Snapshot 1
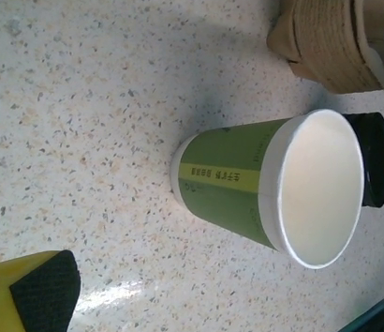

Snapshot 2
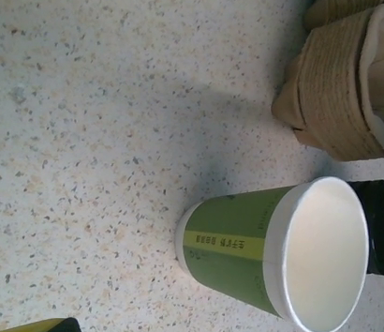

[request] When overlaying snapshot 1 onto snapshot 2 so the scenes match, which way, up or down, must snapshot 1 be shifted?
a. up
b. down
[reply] b
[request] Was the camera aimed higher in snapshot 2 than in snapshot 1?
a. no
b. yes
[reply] b
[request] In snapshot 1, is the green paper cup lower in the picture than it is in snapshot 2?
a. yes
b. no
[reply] b
